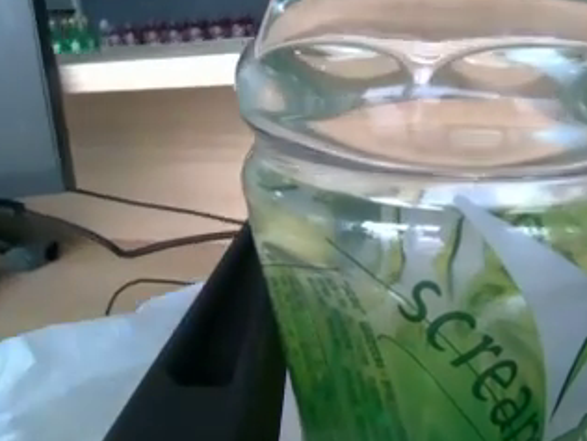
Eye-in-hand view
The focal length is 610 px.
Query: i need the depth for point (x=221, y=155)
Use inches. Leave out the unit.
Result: 20.9
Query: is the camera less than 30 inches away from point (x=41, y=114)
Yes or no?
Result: yes
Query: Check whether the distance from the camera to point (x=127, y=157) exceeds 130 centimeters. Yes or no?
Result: no
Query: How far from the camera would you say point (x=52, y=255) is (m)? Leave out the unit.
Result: 0.609
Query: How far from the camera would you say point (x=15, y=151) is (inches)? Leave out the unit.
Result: 17.1
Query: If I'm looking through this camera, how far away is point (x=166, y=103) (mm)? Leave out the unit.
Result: 530
